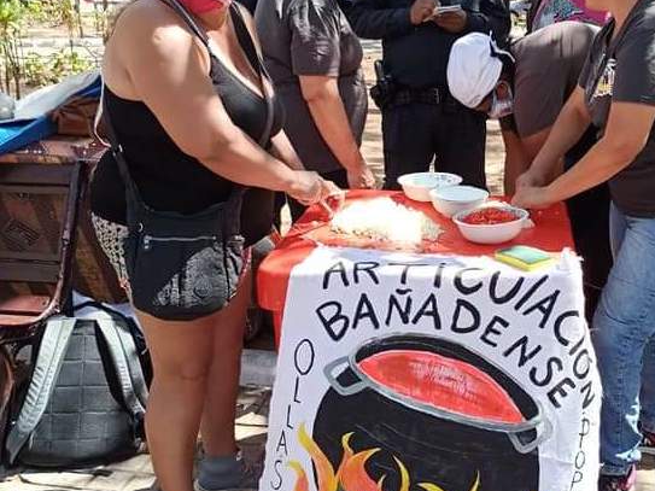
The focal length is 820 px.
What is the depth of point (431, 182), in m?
2.678
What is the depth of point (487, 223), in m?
2.182
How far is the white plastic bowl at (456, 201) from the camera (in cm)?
244.9
